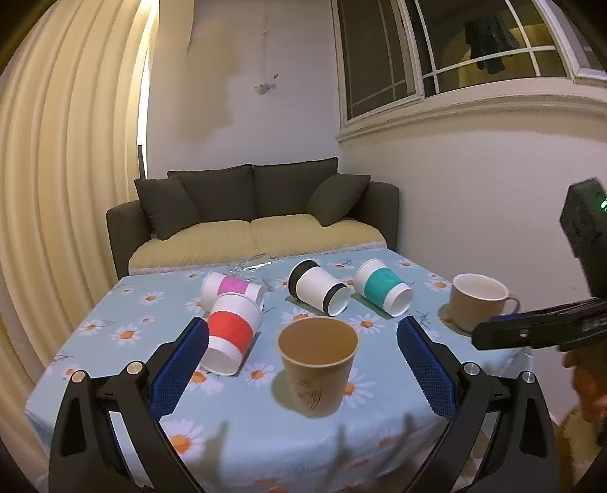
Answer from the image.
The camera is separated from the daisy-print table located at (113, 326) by 30.6 centimetres.
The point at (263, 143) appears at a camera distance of 145.3 centimetres.
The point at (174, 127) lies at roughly 127.1 centimetres from the camera.
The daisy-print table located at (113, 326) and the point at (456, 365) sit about 48.0 centimetres from each other.
